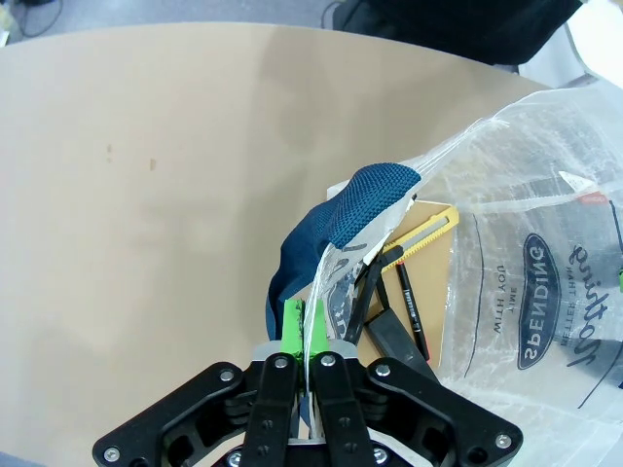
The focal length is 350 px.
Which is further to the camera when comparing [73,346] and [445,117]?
[445,117]

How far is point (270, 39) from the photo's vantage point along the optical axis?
38.6 centimetres

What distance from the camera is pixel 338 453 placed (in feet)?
0.224

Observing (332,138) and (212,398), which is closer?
(212,398)

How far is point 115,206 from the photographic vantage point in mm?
350

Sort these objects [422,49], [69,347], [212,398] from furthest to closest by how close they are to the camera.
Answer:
[422,49] > [69,347] > [212,398]

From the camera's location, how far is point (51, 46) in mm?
326

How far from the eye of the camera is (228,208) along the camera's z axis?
14.80 inches

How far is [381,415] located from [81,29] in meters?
1.740

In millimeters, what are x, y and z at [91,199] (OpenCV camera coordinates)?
(-247, -43, 344)

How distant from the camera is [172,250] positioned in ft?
1.193

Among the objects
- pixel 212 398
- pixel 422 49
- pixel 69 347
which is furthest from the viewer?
pixel 422 49

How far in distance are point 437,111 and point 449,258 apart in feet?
0.641

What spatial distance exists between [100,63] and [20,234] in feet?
0.759

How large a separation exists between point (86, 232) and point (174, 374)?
190 millimetres

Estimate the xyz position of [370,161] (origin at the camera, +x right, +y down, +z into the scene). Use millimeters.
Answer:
(71, -92, 409)

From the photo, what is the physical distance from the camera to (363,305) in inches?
14.16

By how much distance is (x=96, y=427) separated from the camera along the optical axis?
13.30 inches

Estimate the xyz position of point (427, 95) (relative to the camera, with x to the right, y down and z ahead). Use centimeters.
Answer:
(15.6, -19.0, 42.7)

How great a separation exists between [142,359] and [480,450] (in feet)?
1.241

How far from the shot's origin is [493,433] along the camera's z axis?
7.3cm

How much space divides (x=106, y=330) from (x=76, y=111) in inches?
10.31

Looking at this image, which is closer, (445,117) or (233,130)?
(233,130)
